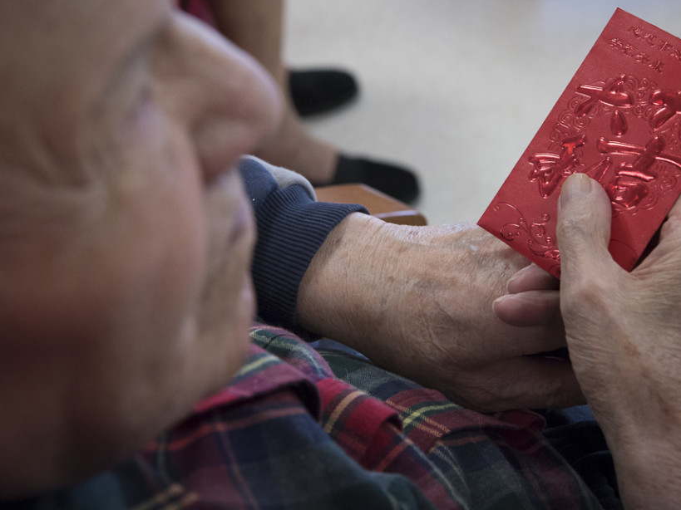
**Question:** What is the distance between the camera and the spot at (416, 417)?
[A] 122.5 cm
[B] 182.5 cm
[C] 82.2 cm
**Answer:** [A] 122.5 cm

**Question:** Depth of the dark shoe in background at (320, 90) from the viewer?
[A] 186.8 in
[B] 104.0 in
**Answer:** [B] 104.0 in

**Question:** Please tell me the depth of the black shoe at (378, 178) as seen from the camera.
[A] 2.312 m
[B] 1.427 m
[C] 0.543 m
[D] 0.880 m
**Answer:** [A] 2.312 m

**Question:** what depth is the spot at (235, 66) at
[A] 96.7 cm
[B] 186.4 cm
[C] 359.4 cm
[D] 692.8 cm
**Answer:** [A] 96.7 cm

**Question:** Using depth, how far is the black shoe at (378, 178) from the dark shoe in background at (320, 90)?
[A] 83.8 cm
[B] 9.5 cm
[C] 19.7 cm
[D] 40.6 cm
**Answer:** [D] 40.6 cm

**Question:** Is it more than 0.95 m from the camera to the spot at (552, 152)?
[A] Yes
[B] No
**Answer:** [A] Yes

